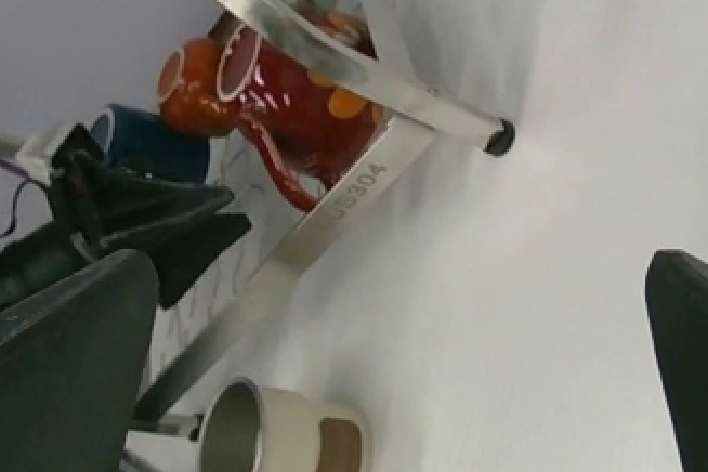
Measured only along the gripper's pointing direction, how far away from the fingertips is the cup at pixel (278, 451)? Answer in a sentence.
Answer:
Moving straight along its axis, the tool tip reaches the level of the cup at pixel (278, 451) after 4in.
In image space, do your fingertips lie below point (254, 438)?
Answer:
No.
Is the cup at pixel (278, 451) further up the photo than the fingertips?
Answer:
No.
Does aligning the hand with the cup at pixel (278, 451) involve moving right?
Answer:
no
